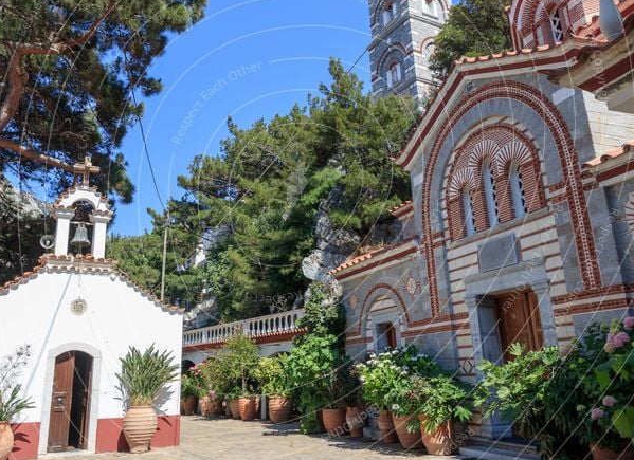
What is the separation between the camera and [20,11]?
10.3 metres

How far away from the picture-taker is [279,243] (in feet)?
63.3

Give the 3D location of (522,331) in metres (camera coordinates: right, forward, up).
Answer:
(3.62, 8.72, -1.79)

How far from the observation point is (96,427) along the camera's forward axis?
31.0 ft

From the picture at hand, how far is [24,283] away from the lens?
936 centimetres

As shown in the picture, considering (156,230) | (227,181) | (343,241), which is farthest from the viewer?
(156,230)

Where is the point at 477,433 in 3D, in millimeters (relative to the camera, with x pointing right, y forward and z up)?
(2836, 8727, -3597)

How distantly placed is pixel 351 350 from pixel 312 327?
4.38ft

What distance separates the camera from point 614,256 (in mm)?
6751

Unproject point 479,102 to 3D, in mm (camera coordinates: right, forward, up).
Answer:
(3087, 9236, 2440)

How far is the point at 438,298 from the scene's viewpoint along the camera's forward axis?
9.93m

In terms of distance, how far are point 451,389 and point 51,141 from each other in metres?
11.9

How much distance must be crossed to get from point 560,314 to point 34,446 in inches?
375

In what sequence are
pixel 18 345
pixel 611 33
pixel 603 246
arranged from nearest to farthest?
pixel 611 33 → pixel 603 246 → pixel 18 345

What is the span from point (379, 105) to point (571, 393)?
14458mm

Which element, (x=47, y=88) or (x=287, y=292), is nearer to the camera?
(x=47, y=88)

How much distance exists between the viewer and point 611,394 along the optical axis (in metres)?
5.18

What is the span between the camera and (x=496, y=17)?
18.8 meters

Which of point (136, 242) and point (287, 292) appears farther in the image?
point (136, 242)

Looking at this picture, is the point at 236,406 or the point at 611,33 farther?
the point at 236,406

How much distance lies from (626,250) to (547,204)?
4.83 feet

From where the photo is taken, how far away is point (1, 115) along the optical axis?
1112 centimetres

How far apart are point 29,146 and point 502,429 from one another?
1329cm
